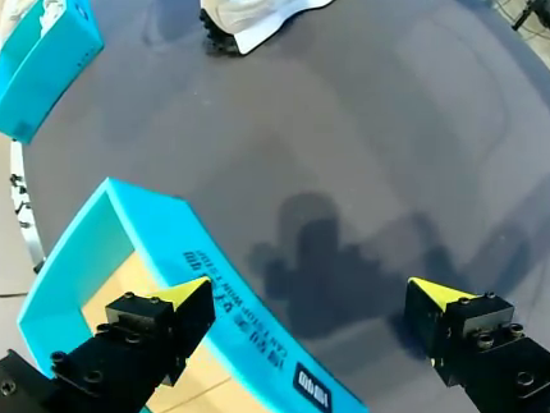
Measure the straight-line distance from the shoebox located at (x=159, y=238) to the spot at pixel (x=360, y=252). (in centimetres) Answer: approx. 21.1 cm
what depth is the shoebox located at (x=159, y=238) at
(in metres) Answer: approx. 0.216 m
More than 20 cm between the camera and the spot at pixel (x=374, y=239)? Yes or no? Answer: yes
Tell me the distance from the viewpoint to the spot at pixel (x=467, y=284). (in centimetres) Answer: approx. 26.5 cm
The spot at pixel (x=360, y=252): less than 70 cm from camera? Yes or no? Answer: yes
